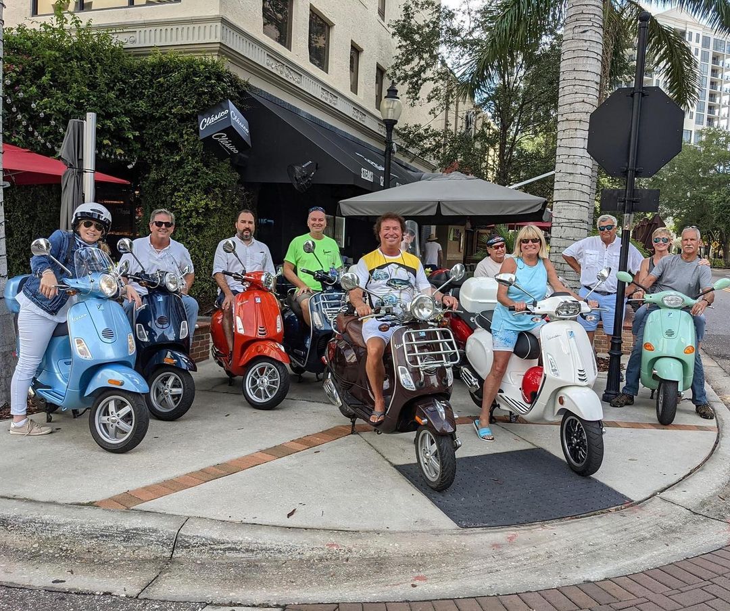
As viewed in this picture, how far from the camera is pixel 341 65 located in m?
15.0

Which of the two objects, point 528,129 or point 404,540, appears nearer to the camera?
point 404,540

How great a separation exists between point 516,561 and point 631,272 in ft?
14.6

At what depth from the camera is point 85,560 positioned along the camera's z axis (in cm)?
311

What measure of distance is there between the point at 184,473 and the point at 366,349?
1.55 metres

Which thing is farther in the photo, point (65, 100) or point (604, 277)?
point (65, 100)

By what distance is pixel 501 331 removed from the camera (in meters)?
4.79

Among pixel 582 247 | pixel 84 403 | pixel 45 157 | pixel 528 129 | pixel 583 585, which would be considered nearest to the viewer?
pixel 583 585

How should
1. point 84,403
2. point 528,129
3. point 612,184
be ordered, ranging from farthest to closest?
point 612,184 > point 528,129 > point 84,403

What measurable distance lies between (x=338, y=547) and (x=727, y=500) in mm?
2801

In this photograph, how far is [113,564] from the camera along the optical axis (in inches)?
121

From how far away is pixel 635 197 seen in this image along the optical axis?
6.15 meters

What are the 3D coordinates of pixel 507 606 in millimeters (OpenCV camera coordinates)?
(681, 1434, 2809)

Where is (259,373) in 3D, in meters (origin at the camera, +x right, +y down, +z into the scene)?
(-1.04, 0.66, 5.77)

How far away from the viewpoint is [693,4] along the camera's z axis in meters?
10.8

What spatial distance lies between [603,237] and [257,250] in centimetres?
390

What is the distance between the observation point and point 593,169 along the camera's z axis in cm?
1186

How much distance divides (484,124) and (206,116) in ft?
35.1

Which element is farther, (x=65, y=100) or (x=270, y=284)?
(x=65, y=100)

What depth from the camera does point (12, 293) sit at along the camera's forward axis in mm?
4688

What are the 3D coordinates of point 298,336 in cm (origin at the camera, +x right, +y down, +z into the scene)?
(-73, 34, 646)

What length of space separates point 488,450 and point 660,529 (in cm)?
143

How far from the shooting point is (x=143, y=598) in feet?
9.21
